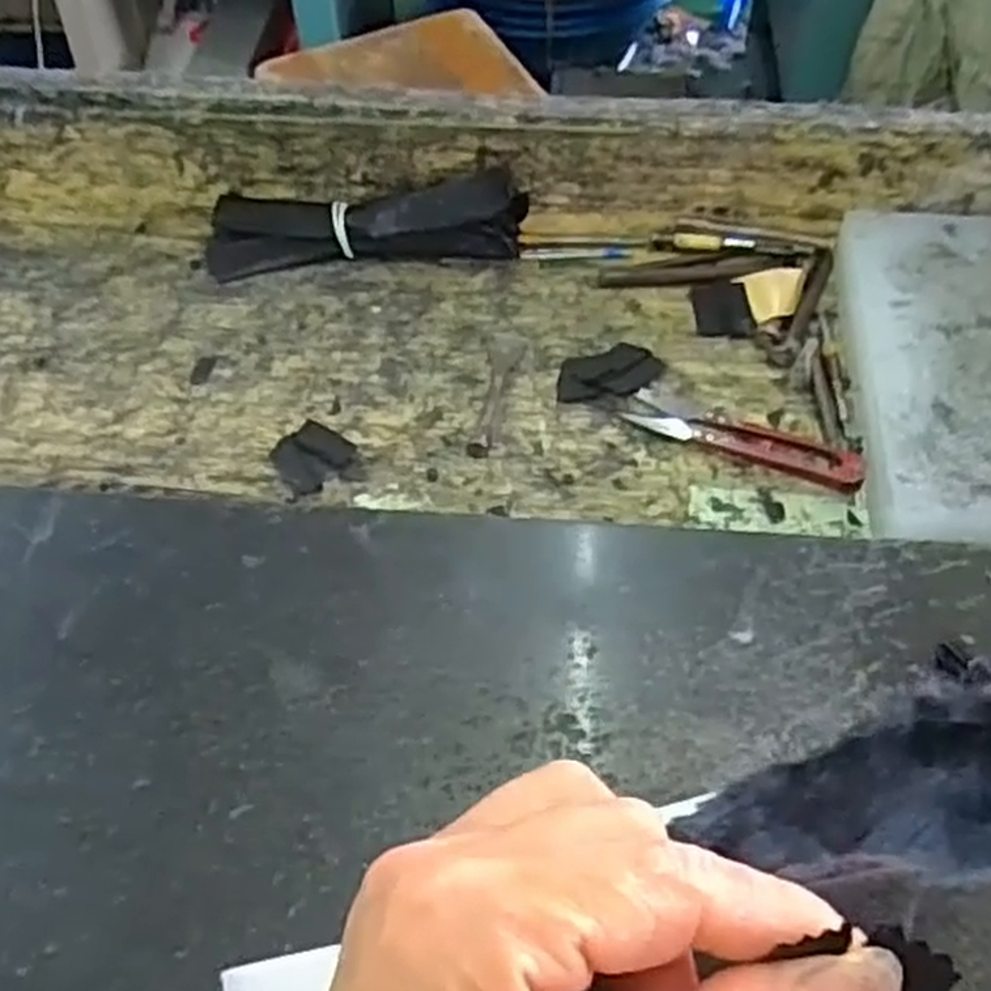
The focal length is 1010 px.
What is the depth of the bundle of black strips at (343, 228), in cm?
53.7
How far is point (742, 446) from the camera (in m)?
0.461
